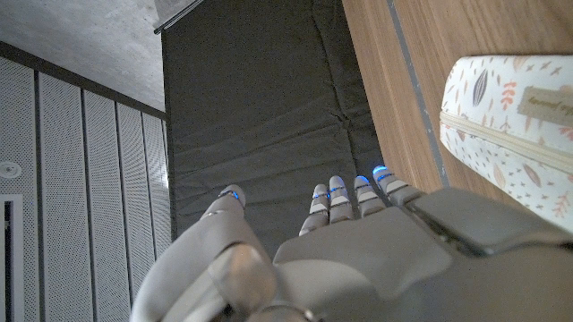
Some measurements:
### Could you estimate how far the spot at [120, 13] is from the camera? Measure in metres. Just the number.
0.967

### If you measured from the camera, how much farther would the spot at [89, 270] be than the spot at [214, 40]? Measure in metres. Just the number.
0.239

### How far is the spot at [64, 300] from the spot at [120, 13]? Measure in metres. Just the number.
1.349

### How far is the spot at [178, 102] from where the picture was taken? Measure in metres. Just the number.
0.932

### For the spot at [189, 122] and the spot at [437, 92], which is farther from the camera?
spot at [189, 122]

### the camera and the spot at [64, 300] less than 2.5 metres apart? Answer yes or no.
yes

